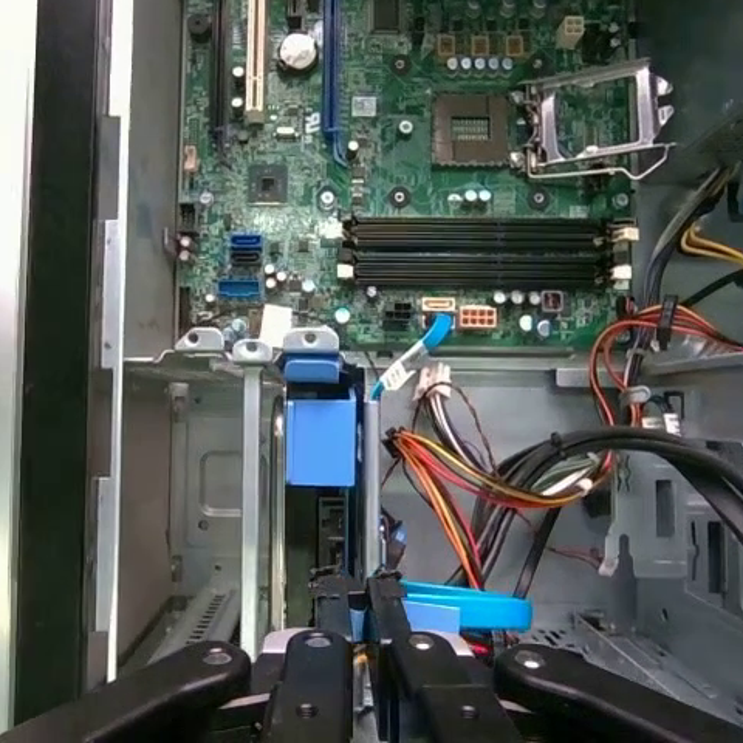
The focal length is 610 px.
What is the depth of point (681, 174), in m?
0.325
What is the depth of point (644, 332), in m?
0.312
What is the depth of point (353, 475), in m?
0.188
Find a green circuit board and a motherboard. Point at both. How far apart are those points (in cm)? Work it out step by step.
Green circuit board: at (268, 178), depth ≈ 33.5 cm
Motherboard: at (364, 197), depth ≈ 33.4 cm
Gap in the image plane ≈ 5.3 cm
Depth gap = 33.5 - 33.4 = 0.1 cm
Straight-line distance = √(gap in the image plane² + depth gap²) = √(5.3² + 0.1²) = 5.3 cm
